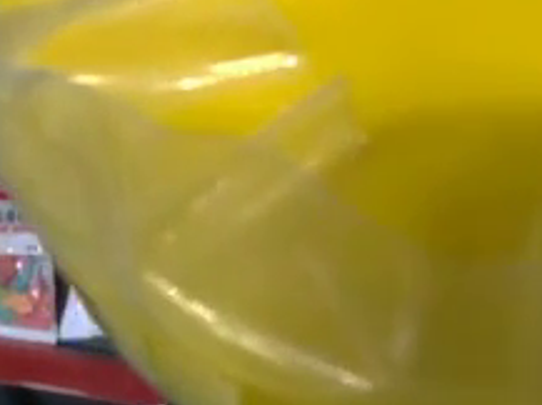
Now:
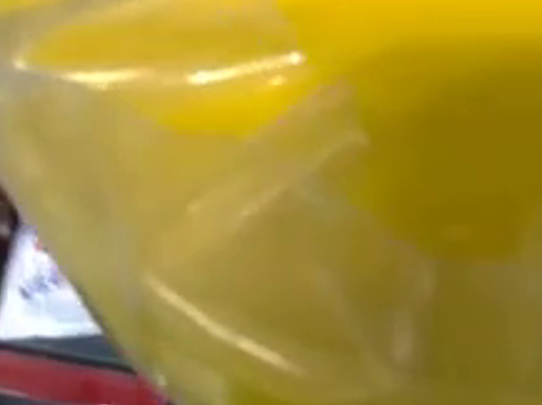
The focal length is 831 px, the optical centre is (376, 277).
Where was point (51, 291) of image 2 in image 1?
hidden
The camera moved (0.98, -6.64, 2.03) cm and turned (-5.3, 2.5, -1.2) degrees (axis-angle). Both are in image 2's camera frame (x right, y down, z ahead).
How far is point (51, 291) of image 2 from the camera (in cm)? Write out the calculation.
In image 1: hidden, so can't triangulate
Estimated depth ≈ 65.4 cm
